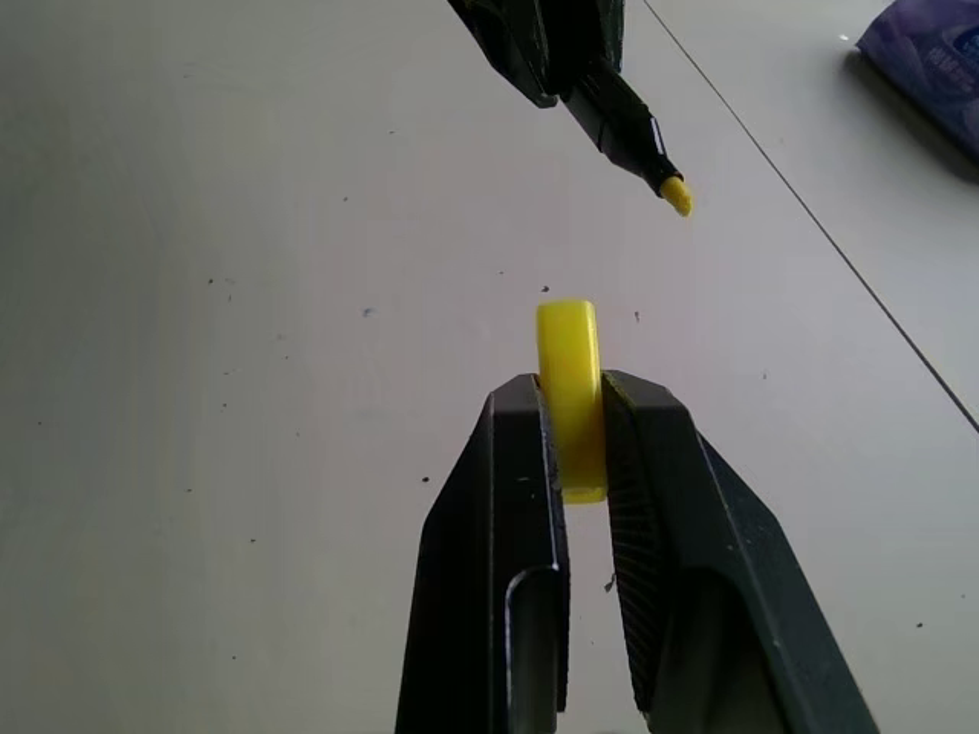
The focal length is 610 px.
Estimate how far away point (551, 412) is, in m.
0.094
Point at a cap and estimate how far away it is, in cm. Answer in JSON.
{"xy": [569, 372], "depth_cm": 9.6}
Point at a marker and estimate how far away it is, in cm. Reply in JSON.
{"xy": [627, 141], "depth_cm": 12.9}
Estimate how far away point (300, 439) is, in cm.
19.4
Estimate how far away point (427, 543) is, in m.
0.067
